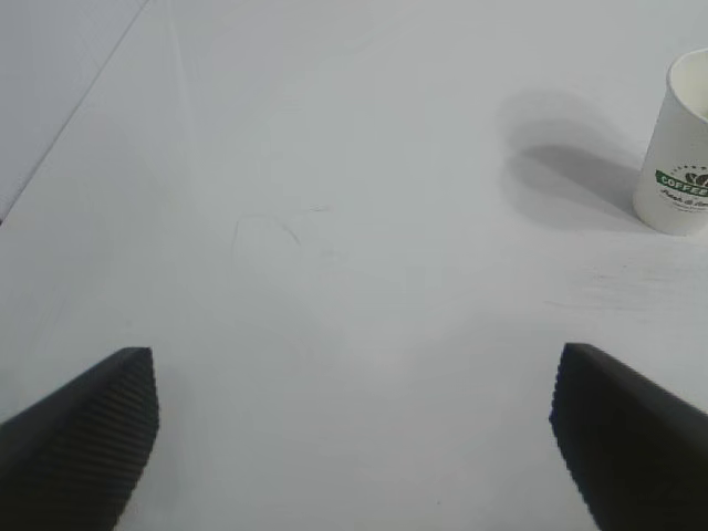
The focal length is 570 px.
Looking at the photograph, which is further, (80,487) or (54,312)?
(54,312)

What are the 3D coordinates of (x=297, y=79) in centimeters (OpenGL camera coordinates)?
(-6.3, 16.9, -56.2)

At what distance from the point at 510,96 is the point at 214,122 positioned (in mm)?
278

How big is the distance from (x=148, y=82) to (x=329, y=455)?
41.0cm

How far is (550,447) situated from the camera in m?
0.35

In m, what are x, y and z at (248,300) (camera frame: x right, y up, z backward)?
(-0.083, -0.037, -0.423)

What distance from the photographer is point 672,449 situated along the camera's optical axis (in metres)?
0.08

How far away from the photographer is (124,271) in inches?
17.43

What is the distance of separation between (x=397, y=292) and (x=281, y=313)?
8.6 cm

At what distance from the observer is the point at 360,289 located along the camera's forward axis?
0.42 meters

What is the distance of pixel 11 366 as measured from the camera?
40.2 centimetres

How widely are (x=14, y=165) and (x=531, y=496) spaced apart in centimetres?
47.8

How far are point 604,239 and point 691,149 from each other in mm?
97

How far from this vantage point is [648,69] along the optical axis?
0.55 m

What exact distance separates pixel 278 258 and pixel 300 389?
109 millimetres

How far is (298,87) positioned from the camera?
0.56m

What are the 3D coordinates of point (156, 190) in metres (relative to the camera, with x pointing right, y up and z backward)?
(-0.174, 0.051, -0.488)

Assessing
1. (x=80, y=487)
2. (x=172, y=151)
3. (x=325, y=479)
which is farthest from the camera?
(x=172, y=151)

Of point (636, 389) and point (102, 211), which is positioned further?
point (102, 211)

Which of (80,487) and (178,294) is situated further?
(178,294)

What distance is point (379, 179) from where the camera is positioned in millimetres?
484

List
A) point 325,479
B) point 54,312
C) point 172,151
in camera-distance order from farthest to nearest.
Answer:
point 172,151 → point 54,312 → point 325,479

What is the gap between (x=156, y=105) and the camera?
1.801ft
